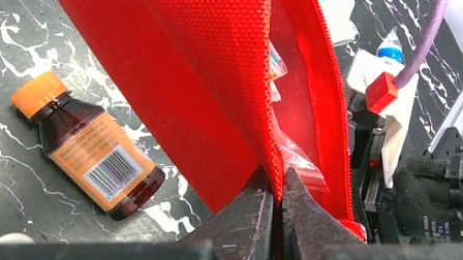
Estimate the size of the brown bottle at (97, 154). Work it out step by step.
Physical size ≈ 9.8 cm
Opposite edges: (26, 83), (144, 201)
Size in pixels = √((144 − 26)² + (201 − 83)²) = 167 px
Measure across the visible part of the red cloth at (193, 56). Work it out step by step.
Physical size ≈ 8.2 cm
Opposite edges: (116, 82), (320, 14)
Size in pixels = √((320 − 116)² + (82 − 14)²) = 215 px
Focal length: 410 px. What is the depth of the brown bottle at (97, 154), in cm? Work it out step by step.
Distance = focal length × physical size / size in pixels = 410 × 9.8 / 167 = 24.1 cm
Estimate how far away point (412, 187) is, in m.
0.264
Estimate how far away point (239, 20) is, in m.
0.095
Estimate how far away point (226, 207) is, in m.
0.101
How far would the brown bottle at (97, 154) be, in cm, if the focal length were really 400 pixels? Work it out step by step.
Distance = focal length × physical size / size in pixels = 400 × 9.8 / 167 = 23.5 cm
